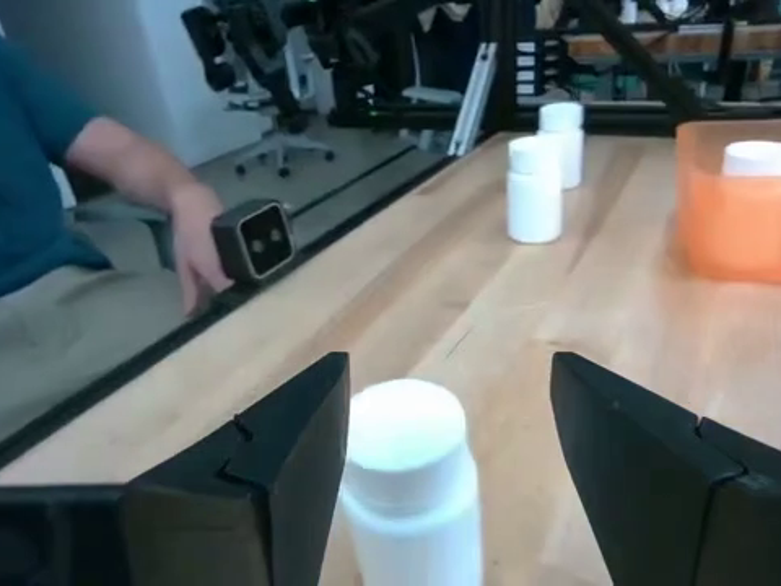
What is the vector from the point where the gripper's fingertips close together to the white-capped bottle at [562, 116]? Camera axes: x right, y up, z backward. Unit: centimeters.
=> (11.8, 16.6, -34.1)
